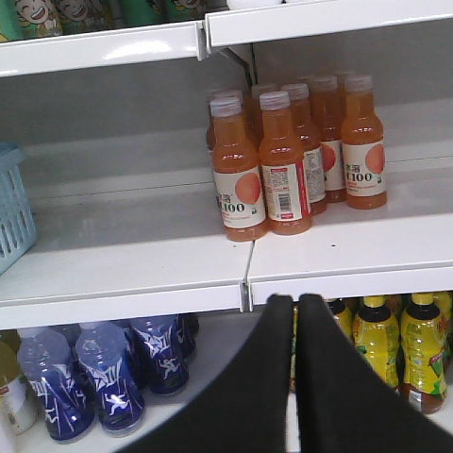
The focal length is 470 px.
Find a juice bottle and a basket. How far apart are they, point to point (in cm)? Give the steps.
Juice bottle: pixel (362, 126), depth ≈ 68.4 cm
Basket: pixel (14, 222), depth ≈ 68.1 cm
Offset across the image ≈ 52.3 cm
Depth offset = 68.4 - 68.1 = 0.3 cm
Distance = √(offset across the image² + depth offset²) = √(52.3² + 0.3²) = 52.3 cm
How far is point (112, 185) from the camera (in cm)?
88.9
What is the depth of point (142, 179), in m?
0.884
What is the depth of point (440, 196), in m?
0.737
